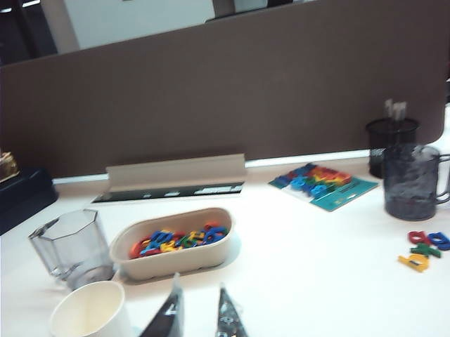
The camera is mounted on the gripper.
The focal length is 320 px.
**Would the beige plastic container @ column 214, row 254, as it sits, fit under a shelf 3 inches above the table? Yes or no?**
Yes.

